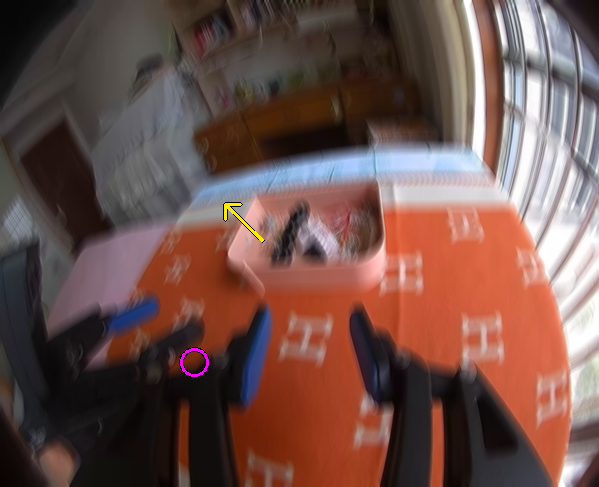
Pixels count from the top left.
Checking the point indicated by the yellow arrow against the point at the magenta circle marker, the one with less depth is the point at the magenta circle marker.
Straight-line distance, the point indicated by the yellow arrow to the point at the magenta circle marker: thirty-two centimetres.
